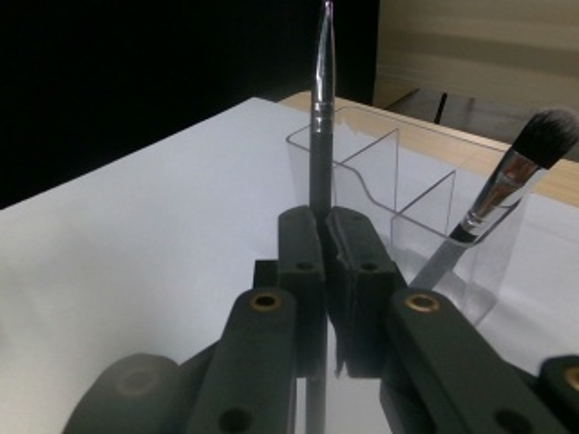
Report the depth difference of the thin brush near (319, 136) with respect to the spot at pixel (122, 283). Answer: -223 mm
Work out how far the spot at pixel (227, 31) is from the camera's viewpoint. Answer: 894 mm
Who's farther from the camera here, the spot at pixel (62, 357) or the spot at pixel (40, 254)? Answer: the spot at pixel (40, 254)
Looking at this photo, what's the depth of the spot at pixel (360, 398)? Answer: 211 mm
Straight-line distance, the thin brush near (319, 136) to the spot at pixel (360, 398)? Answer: 174 mm
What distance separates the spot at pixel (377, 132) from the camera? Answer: 256 mm
